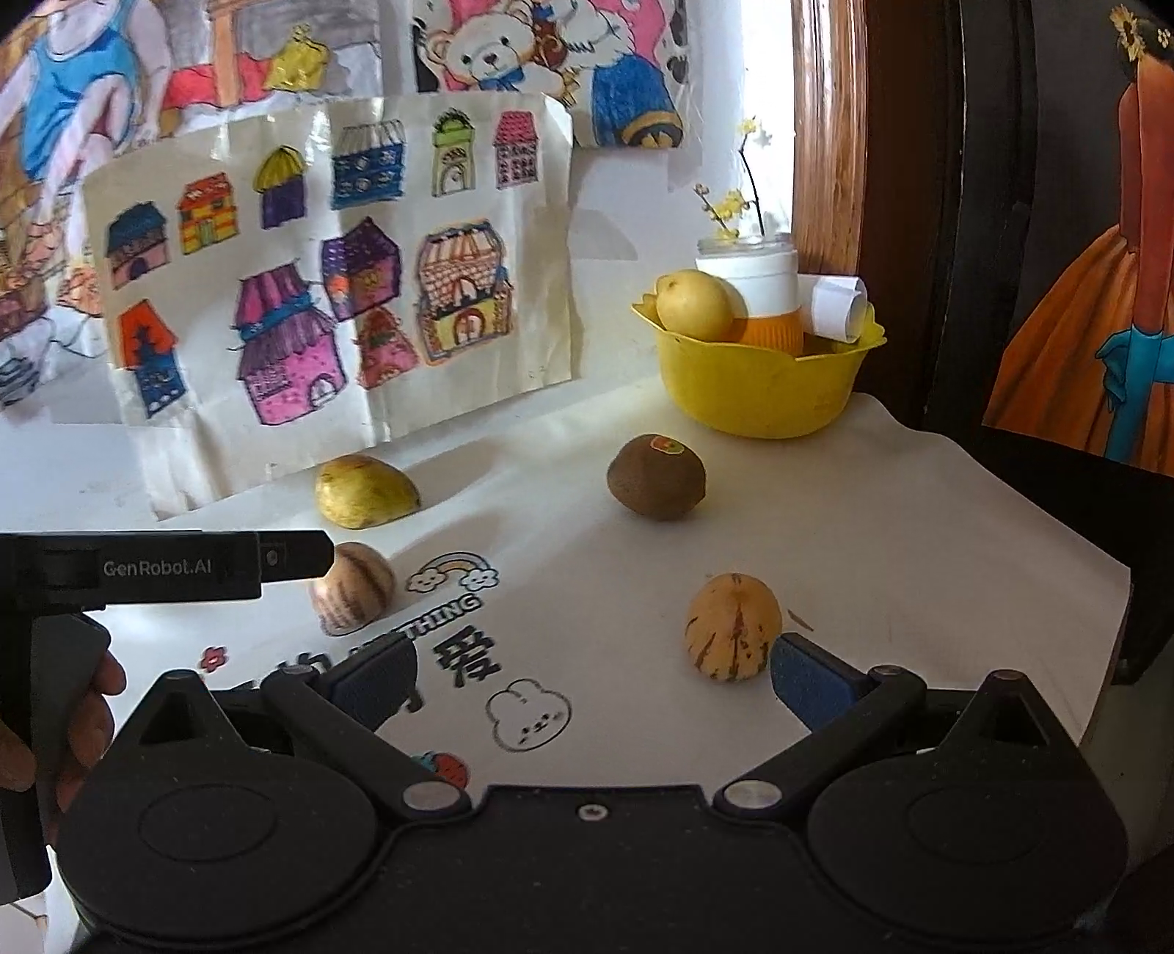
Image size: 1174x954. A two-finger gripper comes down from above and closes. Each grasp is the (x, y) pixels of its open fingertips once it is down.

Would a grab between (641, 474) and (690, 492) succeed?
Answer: No

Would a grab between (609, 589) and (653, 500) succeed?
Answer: No

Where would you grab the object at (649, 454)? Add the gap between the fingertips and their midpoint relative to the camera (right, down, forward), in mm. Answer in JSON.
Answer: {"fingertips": [[597, 474], [718, 503]], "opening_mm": 87, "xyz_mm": [42, -12, 368]}

